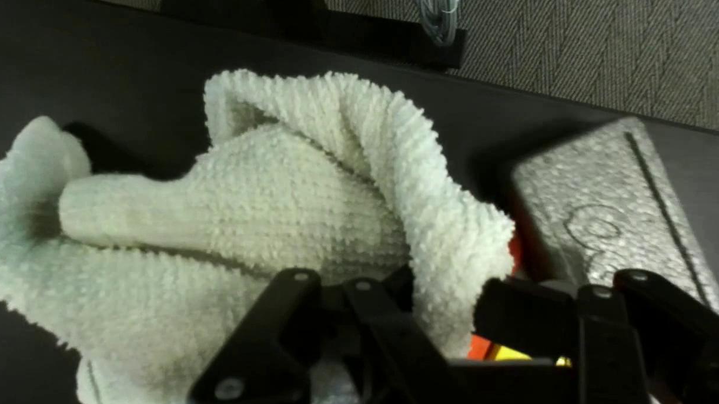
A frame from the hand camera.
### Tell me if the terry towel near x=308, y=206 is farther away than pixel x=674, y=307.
Yes

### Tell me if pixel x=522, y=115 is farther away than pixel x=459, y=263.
Yes

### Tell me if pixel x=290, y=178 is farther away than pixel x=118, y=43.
No

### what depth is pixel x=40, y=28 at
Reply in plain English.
Somewhere near 202 mm.

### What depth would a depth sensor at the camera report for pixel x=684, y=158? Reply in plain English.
Maybe 181 mm.

